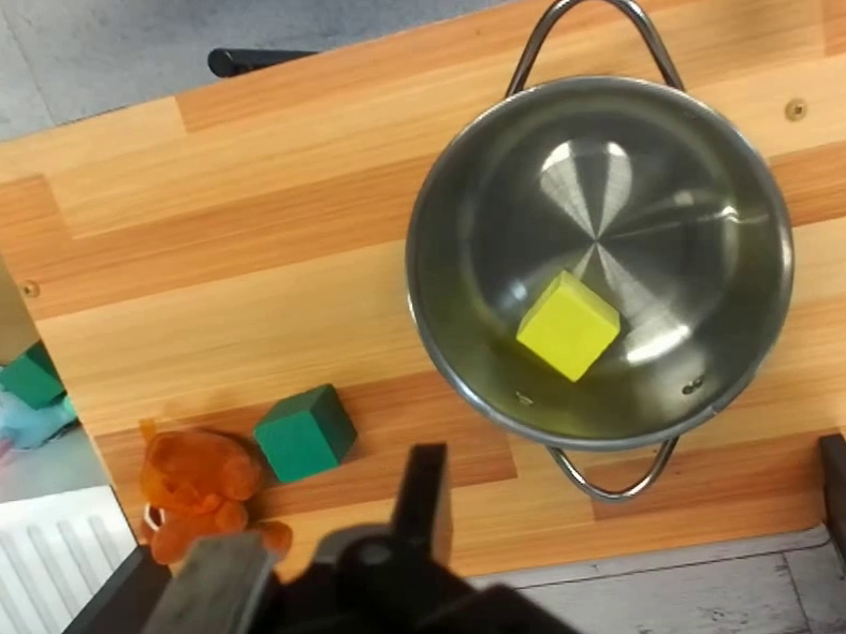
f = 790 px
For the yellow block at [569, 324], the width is 0.03 metres.
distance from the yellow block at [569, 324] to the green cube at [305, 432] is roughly 0.12 metres
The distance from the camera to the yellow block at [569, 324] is 0.30 metres.
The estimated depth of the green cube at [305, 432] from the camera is 0.33 metres.
